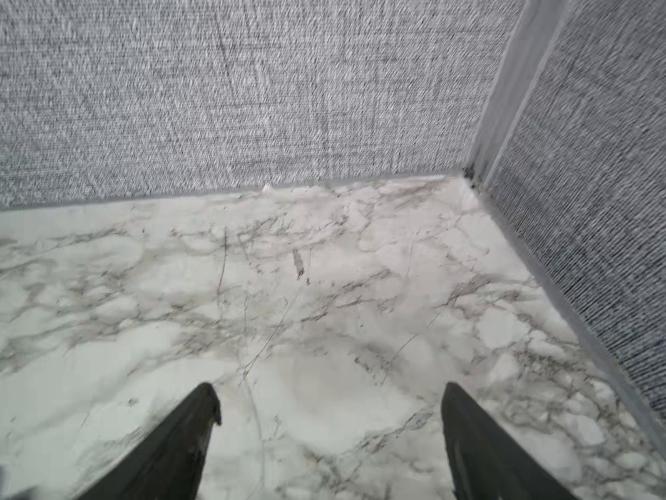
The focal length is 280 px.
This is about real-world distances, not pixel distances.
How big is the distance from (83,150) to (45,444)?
1.200 feet

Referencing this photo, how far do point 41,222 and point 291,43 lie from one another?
1.413 feet

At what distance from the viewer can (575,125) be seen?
34.3 cm

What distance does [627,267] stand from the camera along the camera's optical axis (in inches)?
11.94

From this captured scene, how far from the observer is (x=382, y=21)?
355mm

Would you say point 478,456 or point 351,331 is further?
point 351,331

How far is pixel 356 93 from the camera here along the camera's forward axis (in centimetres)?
41.2

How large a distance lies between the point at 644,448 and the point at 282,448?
11.95 inches

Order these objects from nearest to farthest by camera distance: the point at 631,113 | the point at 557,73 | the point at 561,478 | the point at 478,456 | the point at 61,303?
the point at 478,456
the point at 561,478
the point at 631,113
the point at 61,303
the point at 557,73

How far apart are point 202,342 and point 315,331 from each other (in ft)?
0.385

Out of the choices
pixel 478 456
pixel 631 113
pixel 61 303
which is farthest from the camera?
pixel 61 303

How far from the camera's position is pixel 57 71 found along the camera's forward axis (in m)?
0.344

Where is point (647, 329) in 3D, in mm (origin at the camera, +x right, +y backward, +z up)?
(325, -293, -76)

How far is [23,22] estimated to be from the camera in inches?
12.18

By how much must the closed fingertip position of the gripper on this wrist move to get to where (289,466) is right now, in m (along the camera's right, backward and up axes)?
(-0.033, -0.135, -0.116)

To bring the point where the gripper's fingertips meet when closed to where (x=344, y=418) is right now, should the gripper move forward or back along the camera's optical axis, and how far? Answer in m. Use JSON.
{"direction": "forward", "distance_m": 0.156}

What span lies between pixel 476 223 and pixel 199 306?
38.1cm

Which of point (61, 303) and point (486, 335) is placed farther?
point (61, 303)

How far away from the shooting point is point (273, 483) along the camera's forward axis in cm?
22.4

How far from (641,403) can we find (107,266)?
24.48 inches

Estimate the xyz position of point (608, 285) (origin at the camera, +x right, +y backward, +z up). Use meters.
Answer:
(0.318, -0.324, -0.038)

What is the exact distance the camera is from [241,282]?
340 millimetres

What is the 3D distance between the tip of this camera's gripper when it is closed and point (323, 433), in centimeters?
18.0

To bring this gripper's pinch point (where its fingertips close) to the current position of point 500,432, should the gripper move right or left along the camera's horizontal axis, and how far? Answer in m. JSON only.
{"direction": "right", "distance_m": 0.043}

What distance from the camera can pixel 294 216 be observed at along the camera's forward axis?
0.411 m

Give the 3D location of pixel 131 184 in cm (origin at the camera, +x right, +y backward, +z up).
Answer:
(-33.3, -45.8, 10.2)

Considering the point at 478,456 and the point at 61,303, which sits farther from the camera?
the point at 61,303
